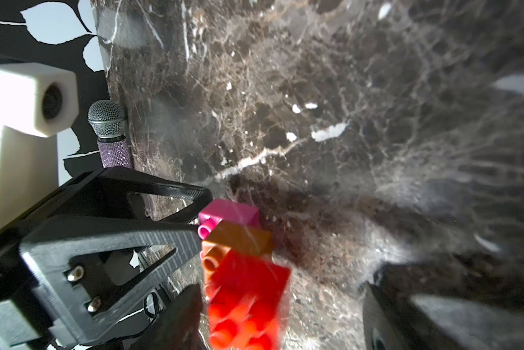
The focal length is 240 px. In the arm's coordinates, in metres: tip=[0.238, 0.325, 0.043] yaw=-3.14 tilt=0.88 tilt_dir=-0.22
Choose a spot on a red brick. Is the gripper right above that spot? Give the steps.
Red brick: pixel (247, 298)
Spot straight below the gripper: (332, 255)
Offset right in the image ≈ -0.021 m
Offset up in the image ≈ -0.017 m
Image right, in the arm's axes = (cos(yaw), sin(yaw)) = (cos(-3.14), sin(-3.14)) = (-1.000, -0.002)
Image up, in the arm's axes = (-sin(yaw), cos(yaw)) = (0.002, -1.000)
Move = offset right * image right + offset up * image up = -0.021 * (-1.000, -0.002) + (-0.017) * (0.002, -1.000) = (0.021, 0.017) m
Goal = tip + move = (0.238, 0.325) + (0.021, 0.017) = (0.259, 0.342) m
Length of the move = sqrt(0.021^2 + 0.017^2) = 0.027 m
Lined up (within 0.02 m)? 0.027 >= 0.02, so no
